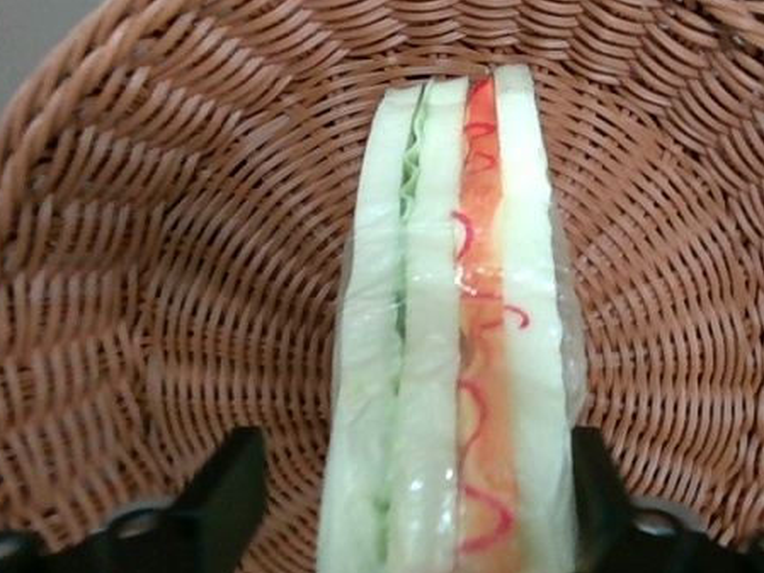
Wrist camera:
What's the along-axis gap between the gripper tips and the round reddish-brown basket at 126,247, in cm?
Around 5.9 cm.
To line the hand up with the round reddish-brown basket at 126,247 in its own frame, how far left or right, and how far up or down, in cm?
10.0 cm left / 4.0 cm up.
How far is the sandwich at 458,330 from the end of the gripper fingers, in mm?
Around 37 mm.
